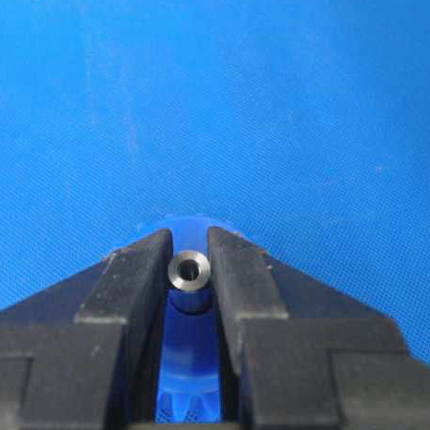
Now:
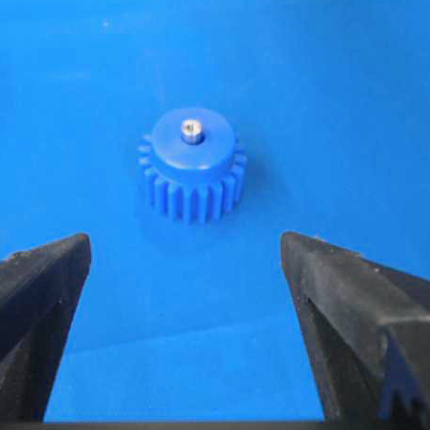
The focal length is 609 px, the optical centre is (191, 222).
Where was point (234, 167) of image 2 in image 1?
hidden
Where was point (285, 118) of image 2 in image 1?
[352, 190]
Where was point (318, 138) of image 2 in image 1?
[413, 232]
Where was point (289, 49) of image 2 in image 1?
[351, 47]
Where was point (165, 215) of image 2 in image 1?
hidden
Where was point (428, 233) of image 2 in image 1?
out of view
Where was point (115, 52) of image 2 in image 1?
[51, 52]
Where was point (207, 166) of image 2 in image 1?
hidden
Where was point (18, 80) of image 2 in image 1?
out of view
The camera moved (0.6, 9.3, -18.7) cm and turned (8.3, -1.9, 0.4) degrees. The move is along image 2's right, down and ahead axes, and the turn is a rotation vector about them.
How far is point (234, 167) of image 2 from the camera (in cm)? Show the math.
Match in image 1: hidden, so can't triangulate
Depth ~ 35.7 cm
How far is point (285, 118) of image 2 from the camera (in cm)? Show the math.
Match in image 1: (352, 190)
Lens distortion: small
Without the rotation = (352, 190) rotated by (-8.3, 1.9, -0.4) degrees = (374, 277)
Disparity in y = 277 - 118 = 159 px
Pixels from centre = 277 - 222 = 55 px
Depth = (focal length * move down - pixels from centre * move ahead) / disparity = (609 * 9.3 - 55 * (-18.7)) / 159 = (5663.7 - (-1028.5)) / 159 = 6692.2 / 159 = 42.1 cm
